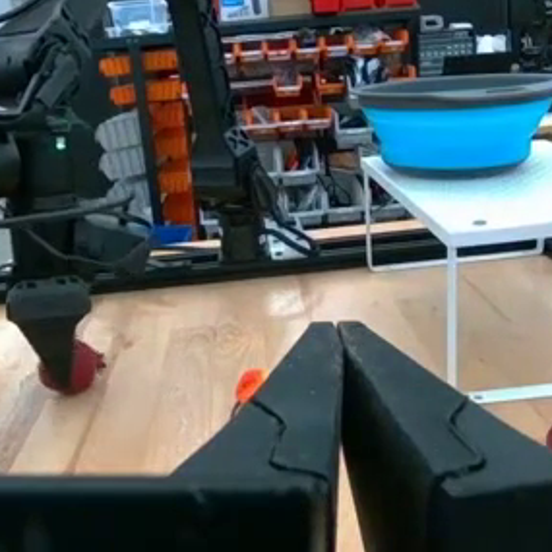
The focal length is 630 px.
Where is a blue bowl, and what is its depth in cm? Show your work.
Pixel: (456, 122)
Endpoints: (375, 129), (541, 119)
Apparent size = √((541 - 375)² + (129 - 119)²) = 166 px
True size ≈ 14.5 cm
Depth = focal length × true size / apparent size = 630 × 14.5 / 166 = 55.0 cm
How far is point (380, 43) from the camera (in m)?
2.207
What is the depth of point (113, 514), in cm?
3.5
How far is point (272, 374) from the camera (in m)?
0.083
